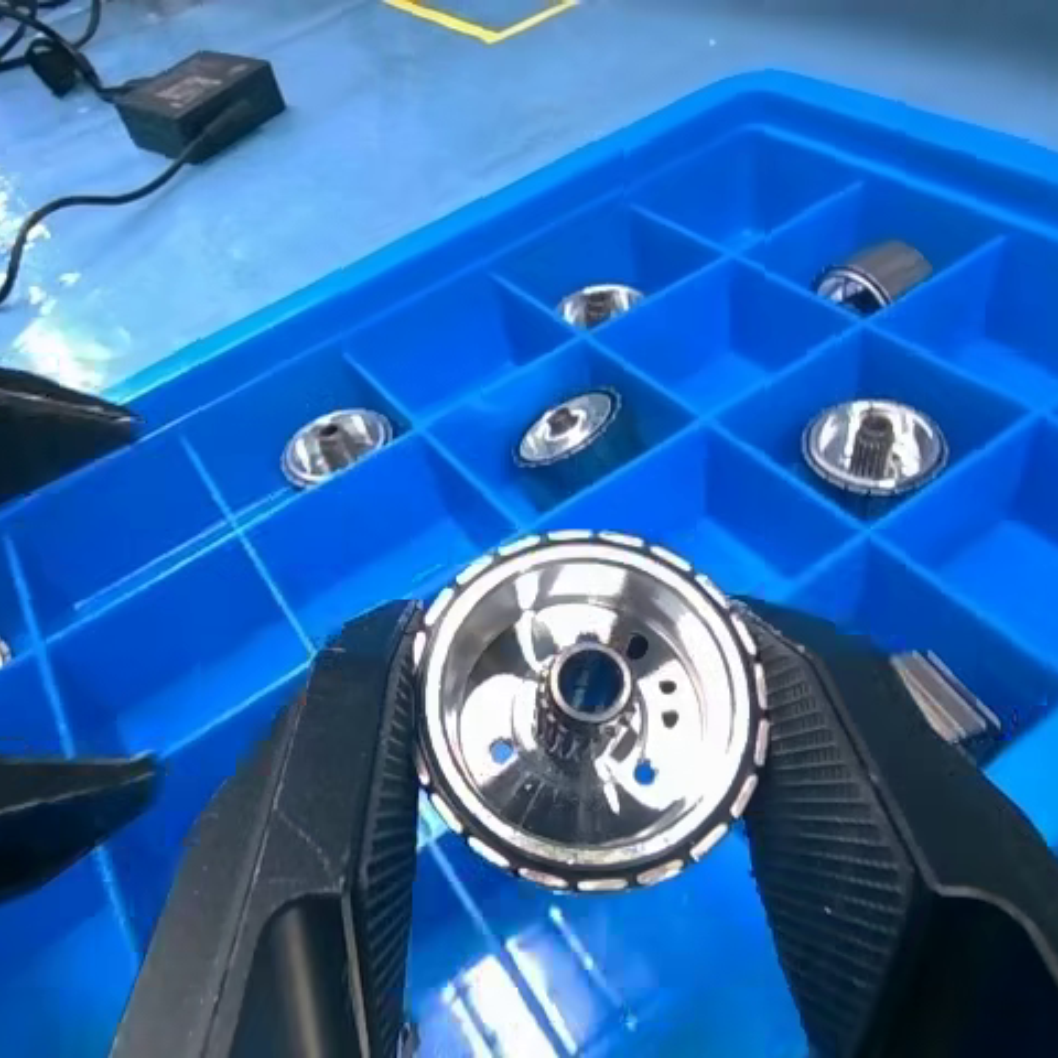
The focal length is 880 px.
the shiny roller aperture needed: 35mm
